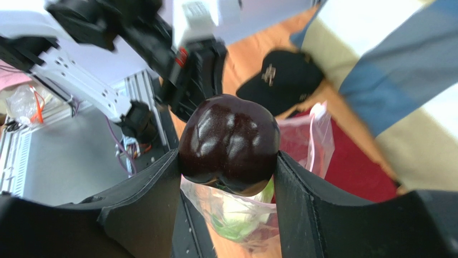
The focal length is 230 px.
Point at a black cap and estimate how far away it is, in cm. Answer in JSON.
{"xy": [282, 81], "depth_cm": 62.1}
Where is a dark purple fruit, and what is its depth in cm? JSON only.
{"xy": [229, 142], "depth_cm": 12.3}
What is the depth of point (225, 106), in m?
0.130
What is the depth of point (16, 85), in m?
0.803
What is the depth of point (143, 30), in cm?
27.4
